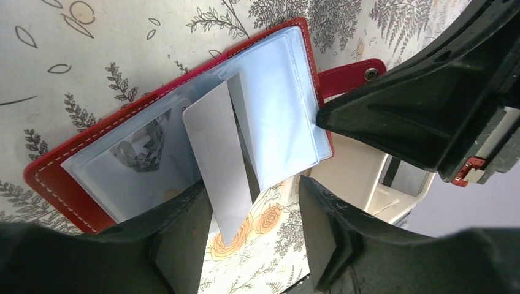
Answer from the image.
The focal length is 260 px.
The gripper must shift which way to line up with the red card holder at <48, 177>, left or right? left
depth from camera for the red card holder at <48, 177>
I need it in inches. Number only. 3.9
